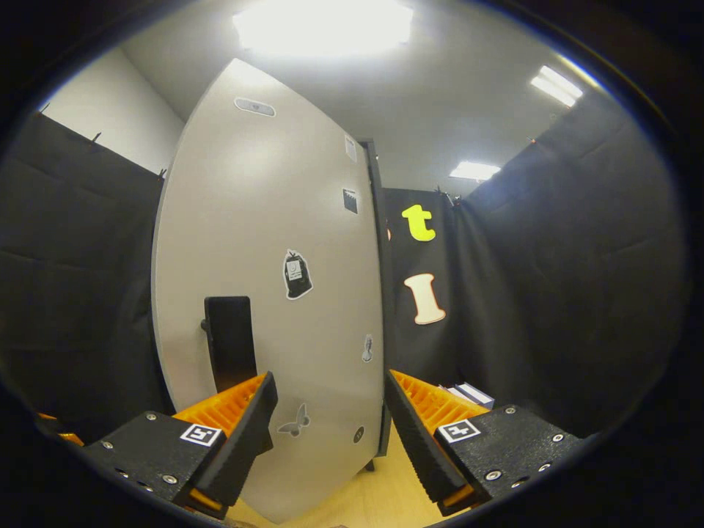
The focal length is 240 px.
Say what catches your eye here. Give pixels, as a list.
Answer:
- dark vertical handle [229, 340]

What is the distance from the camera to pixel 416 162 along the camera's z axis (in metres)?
1.119

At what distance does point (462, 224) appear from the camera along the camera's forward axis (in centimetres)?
47.2

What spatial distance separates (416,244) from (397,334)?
203 millimetres

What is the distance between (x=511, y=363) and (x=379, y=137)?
1061mm

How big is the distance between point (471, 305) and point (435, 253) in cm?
13.9

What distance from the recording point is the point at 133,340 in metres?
0.219

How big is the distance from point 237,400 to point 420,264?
414mm

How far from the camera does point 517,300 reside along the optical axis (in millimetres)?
314

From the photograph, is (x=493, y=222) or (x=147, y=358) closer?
(x=147, y=358)

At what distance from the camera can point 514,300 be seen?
12.55 inches

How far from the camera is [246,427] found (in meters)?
0.067

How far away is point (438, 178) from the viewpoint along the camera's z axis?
1.263 metres

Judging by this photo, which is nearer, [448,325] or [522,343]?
[522,343]

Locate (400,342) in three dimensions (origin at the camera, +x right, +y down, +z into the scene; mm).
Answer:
(86, 154, 383)

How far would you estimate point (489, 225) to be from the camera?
1.289ft

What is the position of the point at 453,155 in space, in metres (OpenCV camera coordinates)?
(0.554, -0.648, 1.054)

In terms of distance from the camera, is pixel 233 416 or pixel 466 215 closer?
pixel 233 416
